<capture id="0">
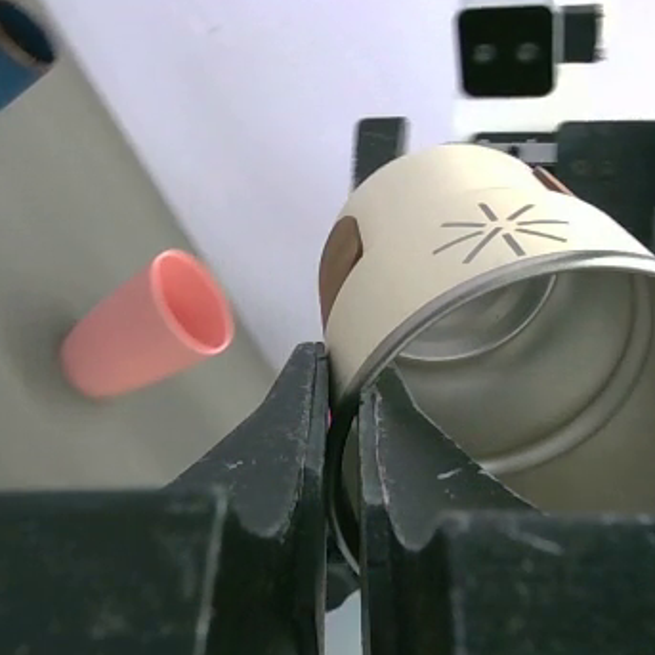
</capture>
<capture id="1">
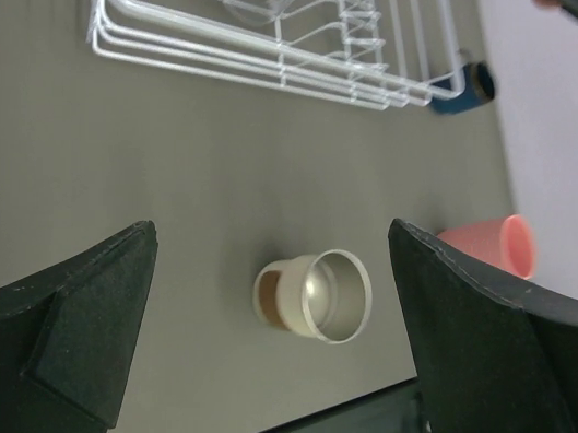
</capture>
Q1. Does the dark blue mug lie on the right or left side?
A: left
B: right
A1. B

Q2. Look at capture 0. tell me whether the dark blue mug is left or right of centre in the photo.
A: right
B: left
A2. B

